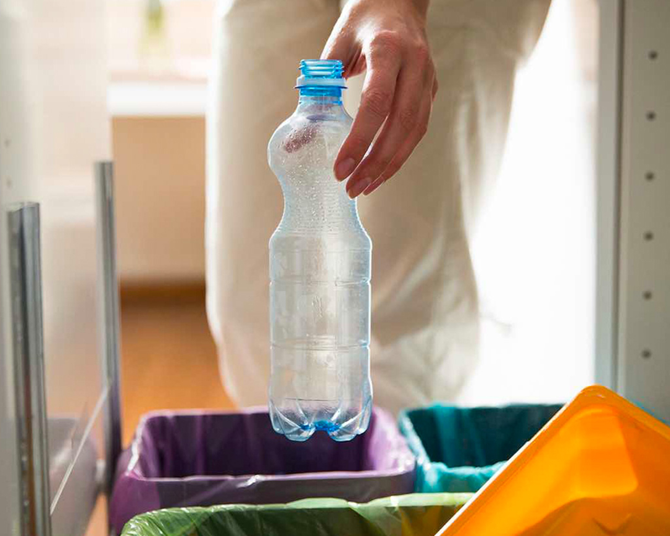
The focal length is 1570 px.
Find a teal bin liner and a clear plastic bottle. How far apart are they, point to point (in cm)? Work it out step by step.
Teal bin liner: pixel (468, 442), depth ≈ 111.3 cm
Clear plastic bottle: pixel (318, 274), depth ≈ 95.5 cm
Difference in the image plane ≈ 15.9 cm
Depth difference = 111.3 - 95.5 = 15.8 cm
Straight-line distance = √(difference in the image plane² + depth difference²) = √(15.9² + 15.8²) = 22.4 cm
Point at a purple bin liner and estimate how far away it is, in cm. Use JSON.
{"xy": [254, 464], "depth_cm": 111.1}
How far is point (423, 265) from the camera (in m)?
1.11
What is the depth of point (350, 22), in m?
0.85
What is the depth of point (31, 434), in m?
0.83
